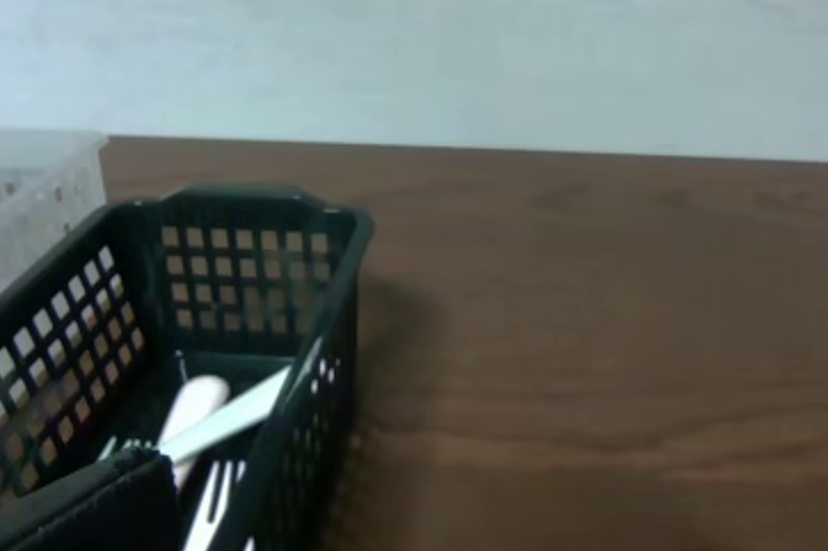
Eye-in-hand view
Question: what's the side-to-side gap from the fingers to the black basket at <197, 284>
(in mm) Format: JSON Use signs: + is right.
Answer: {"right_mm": -159}

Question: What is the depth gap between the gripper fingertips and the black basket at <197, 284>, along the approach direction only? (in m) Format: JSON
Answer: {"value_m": 0.249}

